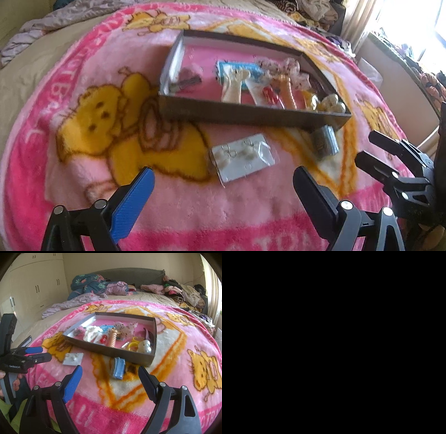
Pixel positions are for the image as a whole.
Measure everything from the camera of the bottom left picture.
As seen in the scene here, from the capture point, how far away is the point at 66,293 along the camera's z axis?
2.243 m

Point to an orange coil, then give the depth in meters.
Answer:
(114, 339), 0.242 meters

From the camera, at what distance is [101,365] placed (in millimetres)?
212

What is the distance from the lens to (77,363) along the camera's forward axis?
21.2 cm

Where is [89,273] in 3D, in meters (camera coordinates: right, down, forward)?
(-0.594, -2.053, 1.762)

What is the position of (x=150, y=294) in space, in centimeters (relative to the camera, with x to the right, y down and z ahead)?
(68.0, -84.9, 115.4)

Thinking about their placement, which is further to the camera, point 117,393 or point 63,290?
point 63,290

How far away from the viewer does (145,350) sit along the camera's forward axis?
179 mm

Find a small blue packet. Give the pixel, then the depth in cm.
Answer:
(118,370), 16.9 cm

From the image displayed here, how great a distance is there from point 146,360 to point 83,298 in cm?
106.2

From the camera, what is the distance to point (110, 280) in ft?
5.392

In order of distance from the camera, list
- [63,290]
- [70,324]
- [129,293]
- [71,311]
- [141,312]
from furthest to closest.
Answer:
1. [63,290]
2. [129,293]
3. [71,311]
4. [141,312]
5. [70,324]

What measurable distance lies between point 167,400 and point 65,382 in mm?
101

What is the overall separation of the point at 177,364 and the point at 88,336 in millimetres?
280

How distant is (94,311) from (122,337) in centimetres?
37.2

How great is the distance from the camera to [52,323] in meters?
0.573

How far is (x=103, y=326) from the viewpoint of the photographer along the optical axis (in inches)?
14.22

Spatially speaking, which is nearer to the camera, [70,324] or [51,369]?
[51,369]

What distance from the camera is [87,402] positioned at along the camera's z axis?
0.147 meters

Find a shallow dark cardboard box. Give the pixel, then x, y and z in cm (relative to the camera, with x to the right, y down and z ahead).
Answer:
(111, 352), at (0.2, 2.0, 21.1)
